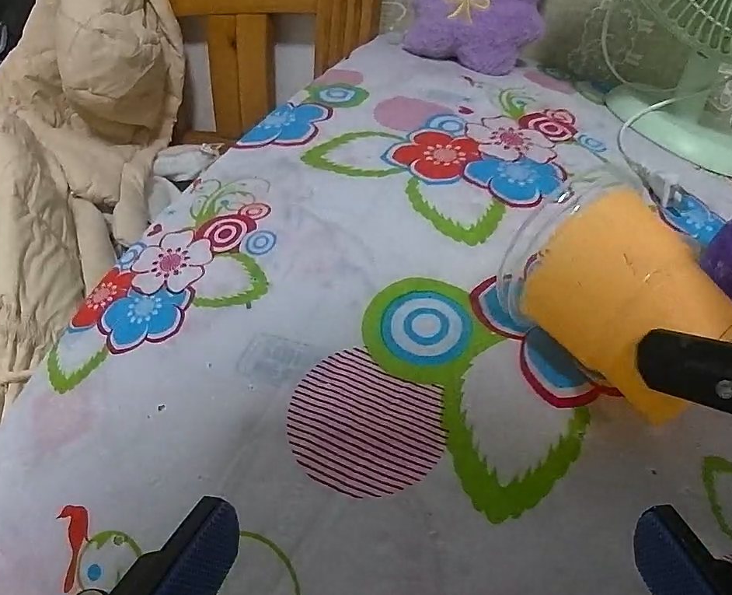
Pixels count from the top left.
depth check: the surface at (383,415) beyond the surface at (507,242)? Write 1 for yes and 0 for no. 0
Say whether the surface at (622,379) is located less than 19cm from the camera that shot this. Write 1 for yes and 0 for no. 1
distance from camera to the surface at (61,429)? 15.3cm.
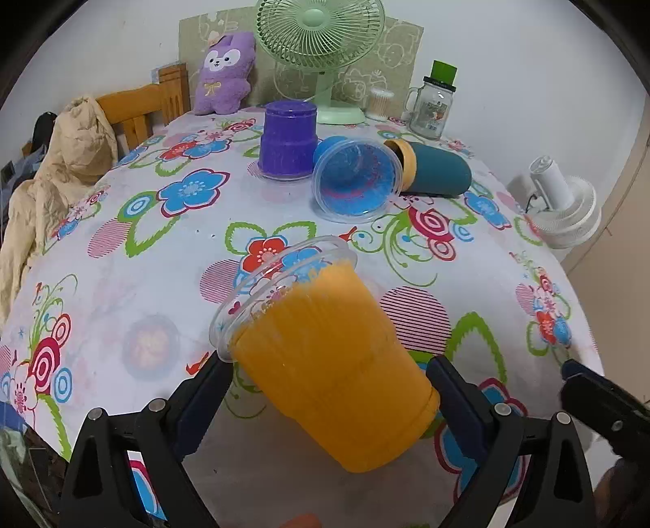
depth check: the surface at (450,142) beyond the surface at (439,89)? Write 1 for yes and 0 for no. 1
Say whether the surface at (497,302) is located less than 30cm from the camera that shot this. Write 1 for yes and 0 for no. 1
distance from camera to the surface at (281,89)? 47.0cm.
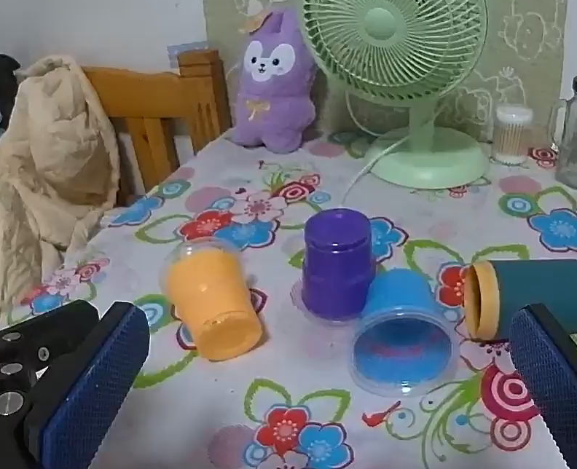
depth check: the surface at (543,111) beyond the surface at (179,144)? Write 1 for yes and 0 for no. 0
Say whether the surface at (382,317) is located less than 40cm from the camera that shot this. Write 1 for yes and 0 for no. 1
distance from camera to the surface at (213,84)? 73.1cm.
